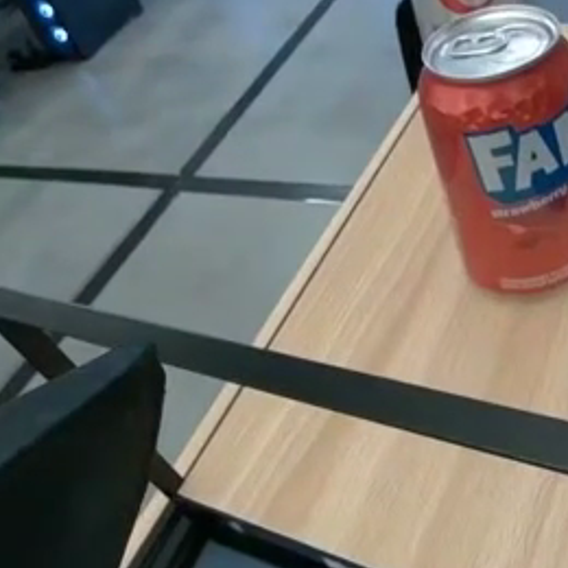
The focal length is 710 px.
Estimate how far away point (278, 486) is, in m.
0.330
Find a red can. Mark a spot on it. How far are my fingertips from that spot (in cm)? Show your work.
Where the fingertips would meet: pixel (404, 377), depth: about 11.0 cm
Red can: pixel (499, 79), depth: about 27.1 cm
Forward = object depth - fingertip depth = 27.1 - 11.0 = 16.1 cm
Right of the fingertips: about 5.1 cm
Down from the fingertips: about -8.6 cm
Distance = sqrt(forward^2 + right^2 + down^2) = sqrt(16.1^2 + 5.1^2 + (-8.6)^2) = 19.0 cm
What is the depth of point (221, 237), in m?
2.024
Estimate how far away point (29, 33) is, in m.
3.630
